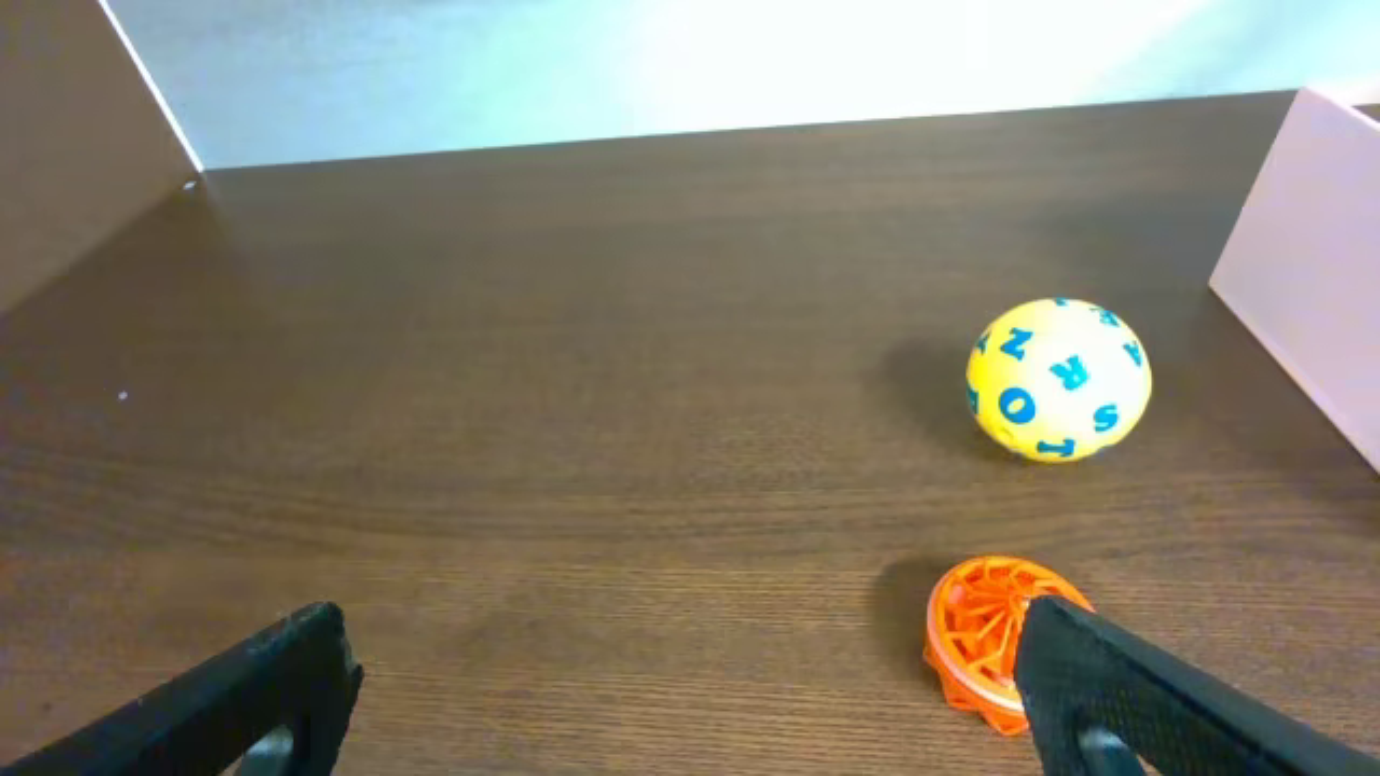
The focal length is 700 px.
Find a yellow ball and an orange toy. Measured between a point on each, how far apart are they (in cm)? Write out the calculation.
Yellow ball: pixel (1057, 363), depth ≈ 25.3 cm
Orange toy: pixel (988, 585), depth ≈ 22.7 cm
Difference in the image plane ≈ 8.2 cm
Depth difference = 25.3 − 22.7 = 2.6 cm
Total distance = √(difference in the image plane² + depth difference²) = √(8.2² + 2.6²) = 8.6 cm
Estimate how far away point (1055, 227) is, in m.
0.423
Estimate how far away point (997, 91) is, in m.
0.550
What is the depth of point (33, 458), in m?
0.367
